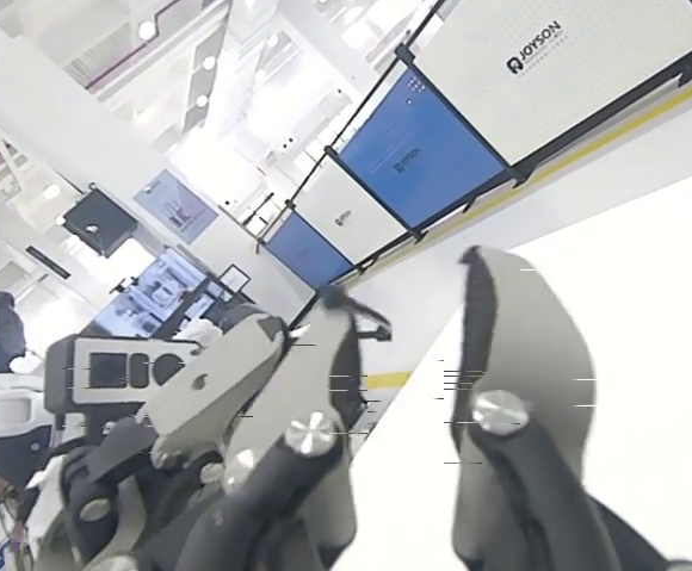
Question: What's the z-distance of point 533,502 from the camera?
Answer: 0.071 meters

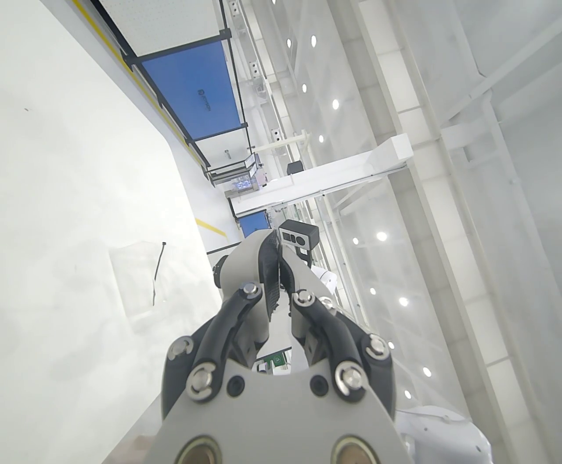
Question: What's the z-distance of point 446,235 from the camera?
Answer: 2.509 meters

